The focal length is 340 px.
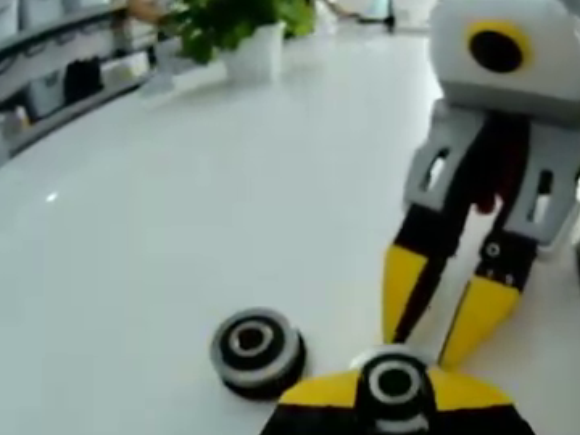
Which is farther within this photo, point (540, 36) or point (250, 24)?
point (250, 24)

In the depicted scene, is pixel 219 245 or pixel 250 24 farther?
pixel 250 24

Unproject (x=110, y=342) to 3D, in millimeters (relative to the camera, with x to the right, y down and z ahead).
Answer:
(-117, 74, 182)

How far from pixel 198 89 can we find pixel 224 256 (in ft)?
2.319

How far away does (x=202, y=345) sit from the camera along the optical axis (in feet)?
0.567

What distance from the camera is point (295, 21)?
69.6cm

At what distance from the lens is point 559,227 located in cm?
10.5

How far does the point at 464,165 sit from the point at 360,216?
0.358ft

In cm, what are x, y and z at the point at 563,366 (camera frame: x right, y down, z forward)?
(12.2, 7.4, 11.1)

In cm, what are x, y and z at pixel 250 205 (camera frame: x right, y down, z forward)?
(-3.3, -1.0, 28.6)

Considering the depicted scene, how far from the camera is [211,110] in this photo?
591mm

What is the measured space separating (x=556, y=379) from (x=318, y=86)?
631 mm

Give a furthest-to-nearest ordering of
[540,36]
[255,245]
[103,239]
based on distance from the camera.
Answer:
[103,239] → [255,245] → [540,36]

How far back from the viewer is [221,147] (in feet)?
1.369

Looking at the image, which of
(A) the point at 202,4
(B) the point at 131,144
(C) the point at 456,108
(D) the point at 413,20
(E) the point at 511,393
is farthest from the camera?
(D) the point at 413,20

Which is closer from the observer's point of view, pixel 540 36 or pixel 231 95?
pixel 540 36

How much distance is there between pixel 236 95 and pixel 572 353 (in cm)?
68.0

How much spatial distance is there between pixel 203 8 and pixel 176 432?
737 millimetres

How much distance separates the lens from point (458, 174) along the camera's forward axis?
0.145 meters

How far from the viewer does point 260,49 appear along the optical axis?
708 mm

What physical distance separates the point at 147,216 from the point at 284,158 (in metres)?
0.152

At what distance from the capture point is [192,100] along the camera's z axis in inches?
27.89

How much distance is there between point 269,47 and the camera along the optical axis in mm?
717
